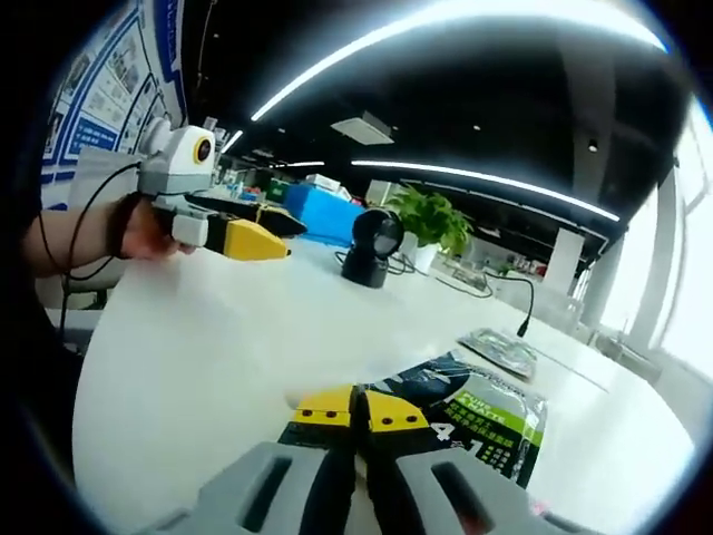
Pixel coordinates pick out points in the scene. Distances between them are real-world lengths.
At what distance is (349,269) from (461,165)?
4.310 metres

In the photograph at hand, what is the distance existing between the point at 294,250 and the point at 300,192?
24.8 centimetres

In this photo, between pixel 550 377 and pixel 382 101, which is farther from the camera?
pixel 382 101

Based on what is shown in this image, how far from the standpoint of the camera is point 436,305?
1.447 ft

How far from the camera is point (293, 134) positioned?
4770 millimetres

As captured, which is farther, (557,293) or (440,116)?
(440,116)

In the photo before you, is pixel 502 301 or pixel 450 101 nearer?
pixel 502 301

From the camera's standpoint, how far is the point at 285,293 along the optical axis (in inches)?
10.11

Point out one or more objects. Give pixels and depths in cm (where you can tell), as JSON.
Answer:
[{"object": "leafy potted plant", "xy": [432, 217], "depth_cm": 82.2}, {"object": "white table", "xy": [201, 368], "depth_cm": 10.2}, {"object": "clear plastic-wrapped packet", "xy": [501, 351]}]

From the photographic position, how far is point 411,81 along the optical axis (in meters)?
2.132

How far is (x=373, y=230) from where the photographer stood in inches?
15.03

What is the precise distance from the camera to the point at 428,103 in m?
2.466

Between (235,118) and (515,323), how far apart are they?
6.592 m

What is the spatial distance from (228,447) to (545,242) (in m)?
5.905

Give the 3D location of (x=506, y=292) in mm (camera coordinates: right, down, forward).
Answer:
(668, 83, 1029)

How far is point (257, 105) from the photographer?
348.8 centimetres

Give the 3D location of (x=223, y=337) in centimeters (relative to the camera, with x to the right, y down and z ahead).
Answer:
(-10.3, 4.3, 13.9)

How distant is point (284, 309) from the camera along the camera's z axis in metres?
0.219
